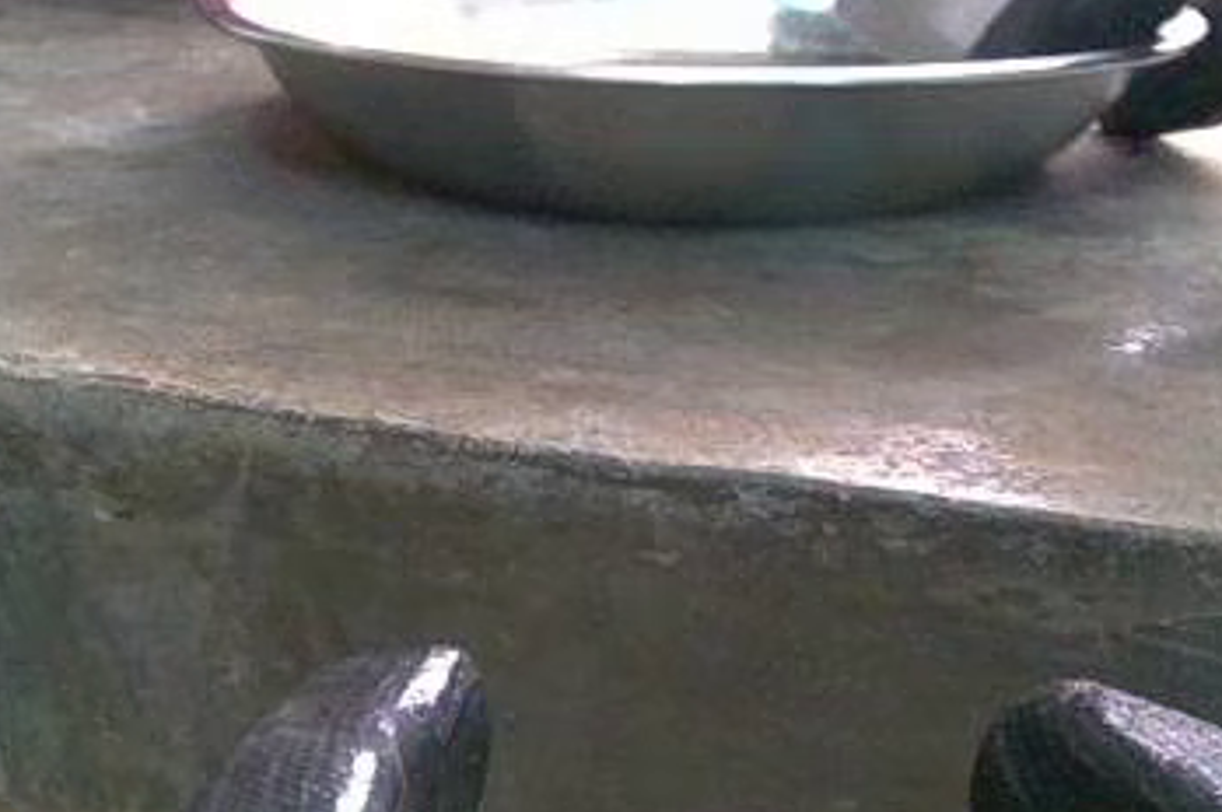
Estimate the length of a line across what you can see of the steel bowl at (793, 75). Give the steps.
Physical span ≈ 14.7 cm
Edge pixels: (278, 75), (1129, 75)
Apparent span = 1129 − 278 = 851 px
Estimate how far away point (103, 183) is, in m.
0.259
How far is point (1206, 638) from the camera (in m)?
0.150
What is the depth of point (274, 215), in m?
0.243
